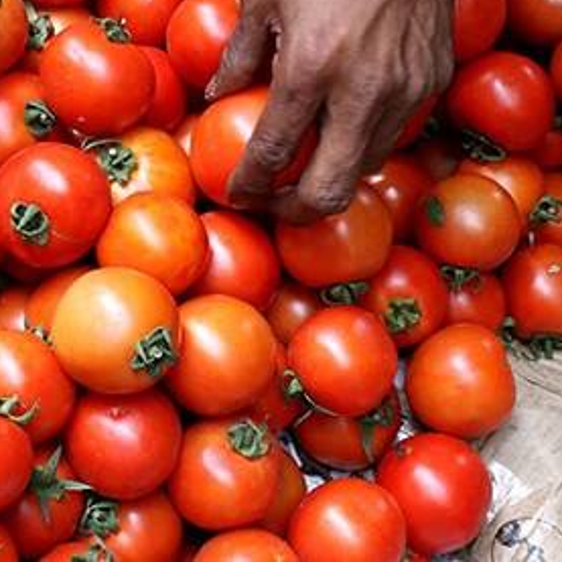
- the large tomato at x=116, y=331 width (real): 0.065 metres
